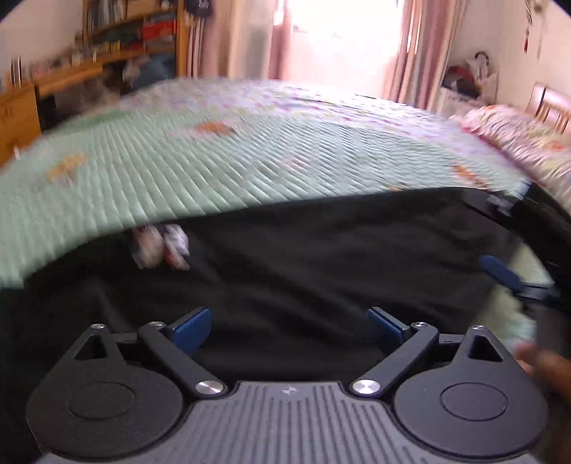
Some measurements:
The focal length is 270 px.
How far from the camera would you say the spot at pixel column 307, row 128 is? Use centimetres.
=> roughly 54.7 cm
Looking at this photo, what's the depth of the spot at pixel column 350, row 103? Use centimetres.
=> roughly 89.9 cm
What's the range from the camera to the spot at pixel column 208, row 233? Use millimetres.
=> roughly 241 mm
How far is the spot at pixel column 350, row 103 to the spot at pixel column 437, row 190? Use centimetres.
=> roughly 69.4 cm
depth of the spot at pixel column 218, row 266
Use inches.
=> roughly 8.4 in
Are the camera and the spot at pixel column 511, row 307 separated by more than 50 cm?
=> no
